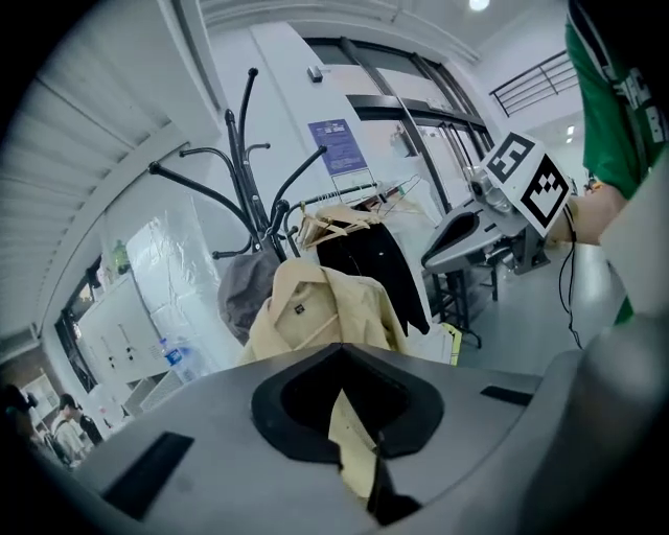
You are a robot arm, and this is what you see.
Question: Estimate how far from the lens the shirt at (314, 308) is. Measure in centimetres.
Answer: Approximately 31.3 cm

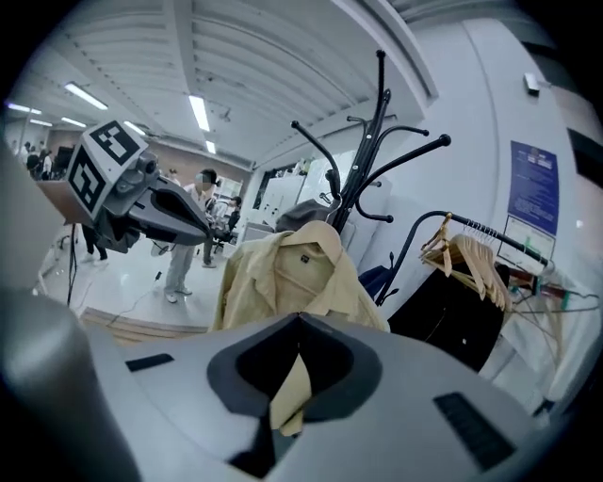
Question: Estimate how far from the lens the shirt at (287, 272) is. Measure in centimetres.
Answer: Approximately 33.7 cm

